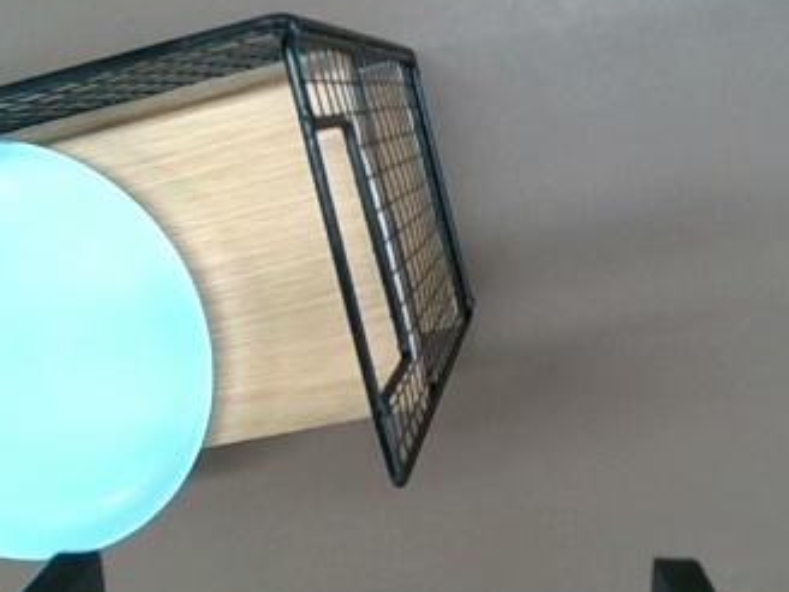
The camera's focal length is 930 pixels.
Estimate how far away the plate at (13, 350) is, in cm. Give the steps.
Real span ≈ 18.9 cm
Opposite edges: (8, 143), (8, 557)
Span in the image = 557 - 143 = 414 px
Depth = focal length × real span / span in the image = 930 × 18.9 / 414 = 42.5 cm
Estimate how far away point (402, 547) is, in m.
0.584
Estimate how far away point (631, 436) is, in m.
0.553
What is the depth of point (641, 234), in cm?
53.1
